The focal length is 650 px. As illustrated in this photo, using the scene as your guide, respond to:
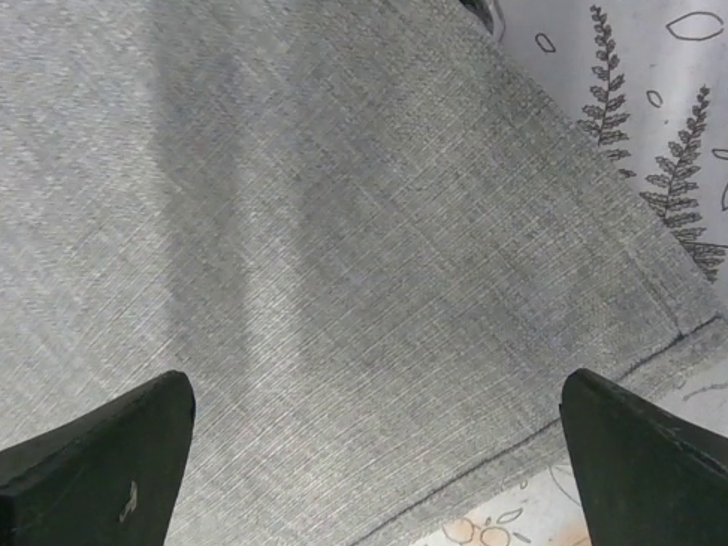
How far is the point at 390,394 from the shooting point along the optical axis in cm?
17.2

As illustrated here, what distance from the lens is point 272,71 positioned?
0.500ft

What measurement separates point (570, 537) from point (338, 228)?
0.106 meters

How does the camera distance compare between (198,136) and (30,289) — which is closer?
(198,136)

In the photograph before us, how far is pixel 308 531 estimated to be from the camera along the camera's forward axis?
192mm

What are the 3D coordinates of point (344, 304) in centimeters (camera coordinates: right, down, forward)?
(-0.5, 0.8, 16.7)

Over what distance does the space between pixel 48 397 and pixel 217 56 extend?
0.383ft

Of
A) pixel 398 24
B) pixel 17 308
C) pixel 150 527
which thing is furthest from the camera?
pixel 17 308

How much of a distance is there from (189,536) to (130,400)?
103 mm

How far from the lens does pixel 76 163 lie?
171mm

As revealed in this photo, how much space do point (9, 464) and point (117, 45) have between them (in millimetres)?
107

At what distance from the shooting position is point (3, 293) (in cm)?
18.9

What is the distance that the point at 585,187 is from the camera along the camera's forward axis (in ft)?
0.475

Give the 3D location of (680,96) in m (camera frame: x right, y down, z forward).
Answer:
(0.066, -0.037, 0.135)

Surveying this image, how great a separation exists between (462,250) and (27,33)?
4.70 inches

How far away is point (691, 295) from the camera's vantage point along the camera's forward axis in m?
0.146

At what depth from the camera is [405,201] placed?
0.155 metres

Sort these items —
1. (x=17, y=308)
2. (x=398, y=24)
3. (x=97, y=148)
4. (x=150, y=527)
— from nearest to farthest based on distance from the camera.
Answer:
(x=150, y=527) → (x=398, y=24) → (x=97, y=148) → (x=17, y=308)

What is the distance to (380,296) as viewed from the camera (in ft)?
0.537

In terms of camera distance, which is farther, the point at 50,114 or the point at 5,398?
the point at 5,398

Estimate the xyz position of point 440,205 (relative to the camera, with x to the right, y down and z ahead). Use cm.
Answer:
(1.8, -1.6, 15.3)

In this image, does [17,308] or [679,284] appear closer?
[679,284]

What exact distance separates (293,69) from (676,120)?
0.278 feet
